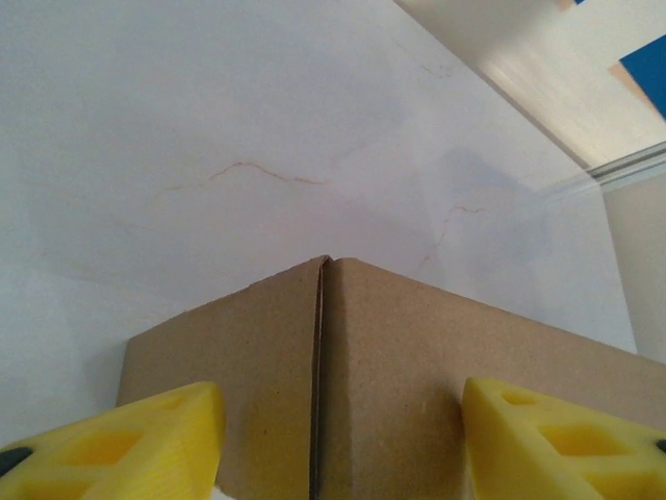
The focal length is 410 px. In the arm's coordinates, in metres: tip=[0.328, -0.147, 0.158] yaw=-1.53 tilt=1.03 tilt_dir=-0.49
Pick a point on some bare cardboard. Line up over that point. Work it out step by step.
Bare cardboard: at (251, 341)
Going straight down, the gripper lands at: (340, 401)
Error right in the picture: about -0.012 m
Error up in the picture: about 0.016 m
Picture right, in the arm's axes = (cos(yaw), sin(yaw)) = (cos(-1.53), sin(-1.53)) = (0.041, -0.999)
Picture up, in the arm's axes = (-sin(yaw), cos(yaw)) = (0.999, 0.041)
Move = error right * picture right + error up * picture up = -0.012 * (0.041, -0.999) + 0.016 * (0.999, 0.041) = (0.015, 0.013) m
Goal = tip + move = (0.328, -0.147) + (0.015, 0.013) = (0.343, -0.134) m
Length of the move = sqrt(0.015^2 + 0.013^2) = 0.01985 m
Lined up already (within 0.02 m)? 0.01985 < 0.02, so yes
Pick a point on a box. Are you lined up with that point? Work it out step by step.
Box: at (340, 359)
Going straight down, the gripper lands at: (340, 401)
Error right in the picture: about -0.009 m
Error up in the picture: about 0.007 m
Picture right, in the arm's axes = (cos(yaw), sin(yaw)) = (cos(-1.53), sin(-1.53)) = (0.041, -0.999)
Picture up, in the arm's axes = (-sin(yaw), cos(yaw)) = (0.999, 0.041)
Move = error right * picture right + error up * picture up = -0.009 * (0.041, -0.999) + 0.007 * (0.999, 0.041) = (0.007, 0.009) m
Goal = tip + move = (0.328, -0.147) + (0.007, 0.009) = (0.335, -0.138) m
Length of the move = sqrt(0.007^2 + 0.009^2) = 0.011 m
Lined up (within 0.02 m)? 0.011 < 0.02, so yes
